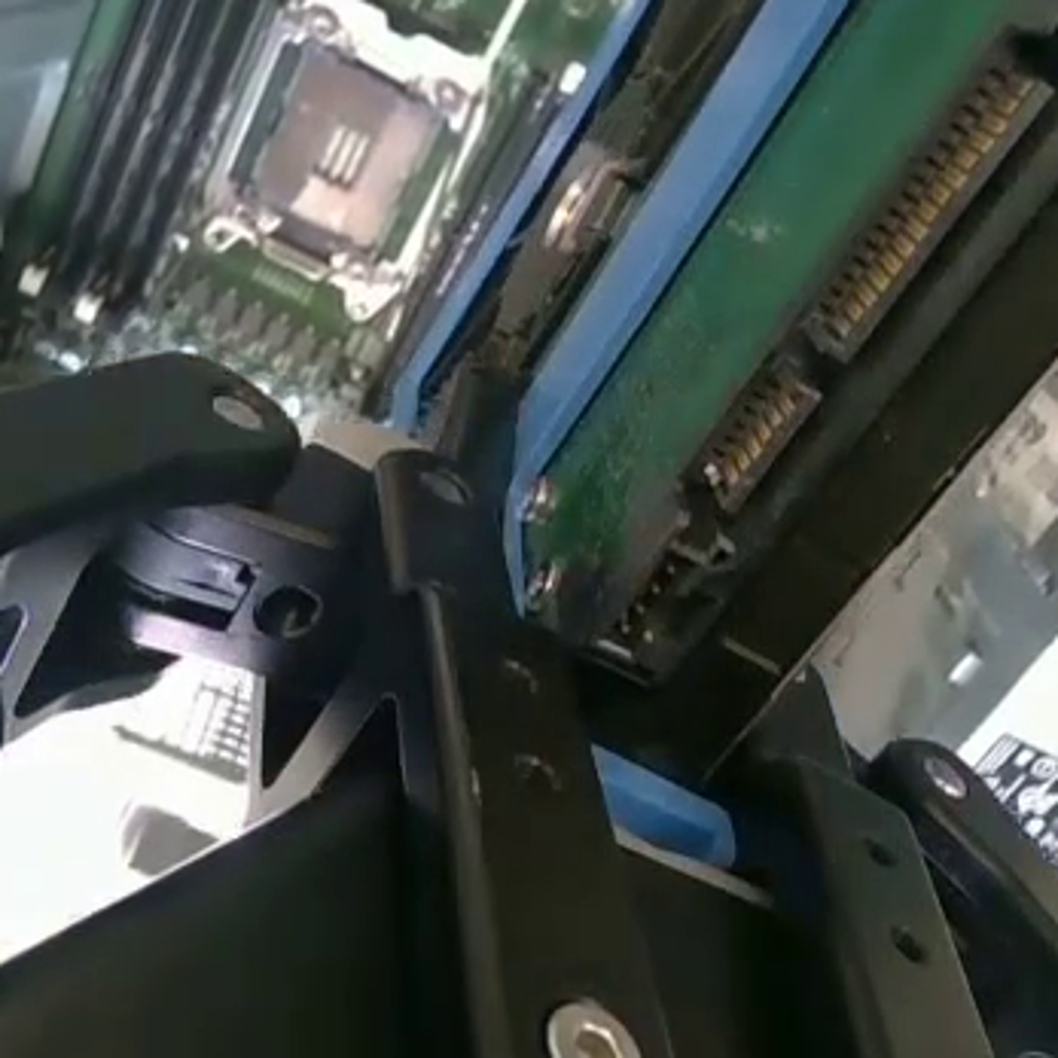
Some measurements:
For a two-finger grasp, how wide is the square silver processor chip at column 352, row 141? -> 5.0 cm.
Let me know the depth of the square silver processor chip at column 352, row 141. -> 42.5 cm.
